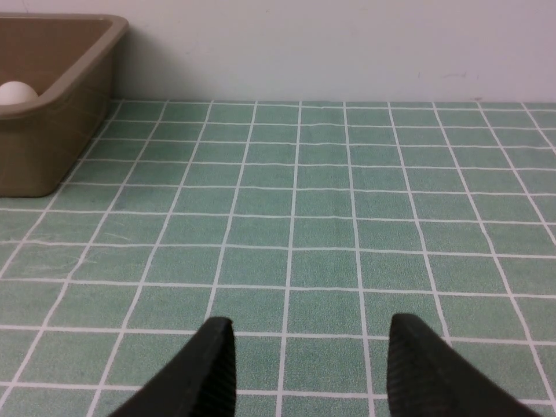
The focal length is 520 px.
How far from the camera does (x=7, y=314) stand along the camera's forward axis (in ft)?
1.068

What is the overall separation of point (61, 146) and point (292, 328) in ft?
0.801

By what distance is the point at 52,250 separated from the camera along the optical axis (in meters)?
0.375

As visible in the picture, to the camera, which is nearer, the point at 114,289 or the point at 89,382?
the point at 89,382

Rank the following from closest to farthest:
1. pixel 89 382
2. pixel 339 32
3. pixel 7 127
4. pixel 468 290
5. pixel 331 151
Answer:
1. pixel 89 382
2. pixel 468 290
3. pixel 7 127
4. pixel 331 151
5. pixel 339 32

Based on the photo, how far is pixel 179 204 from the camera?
16.43 inches

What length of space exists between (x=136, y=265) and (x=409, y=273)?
0.601 feet

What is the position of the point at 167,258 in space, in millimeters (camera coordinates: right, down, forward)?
(-76, 34, 364)

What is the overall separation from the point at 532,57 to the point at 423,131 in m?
0.142

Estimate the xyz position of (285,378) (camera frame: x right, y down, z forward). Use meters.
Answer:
(0.004, 0.091, 0.281)

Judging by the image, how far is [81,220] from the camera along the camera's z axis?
15.80 inches

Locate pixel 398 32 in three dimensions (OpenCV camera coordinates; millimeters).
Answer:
(120, -175, 523)

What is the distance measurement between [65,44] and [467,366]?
21.13 inches

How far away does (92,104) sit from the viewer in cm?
48.3

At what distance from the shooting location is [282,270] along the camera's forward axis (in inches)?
13.79

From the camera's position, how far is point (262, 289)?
0.336 m

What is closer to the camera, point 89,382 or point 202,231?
point 89,382

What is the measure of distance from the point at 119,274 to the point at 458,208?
10.01 inches

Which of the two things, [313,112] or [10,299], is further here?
[313,112]

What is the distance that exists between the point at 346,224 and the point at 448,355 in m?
0.298

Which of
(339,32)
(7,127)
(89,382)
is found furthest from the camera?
(339,32)

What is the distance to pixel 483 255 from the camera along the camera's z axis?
1.173 ft

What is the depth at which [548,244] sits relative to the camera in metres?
0.365
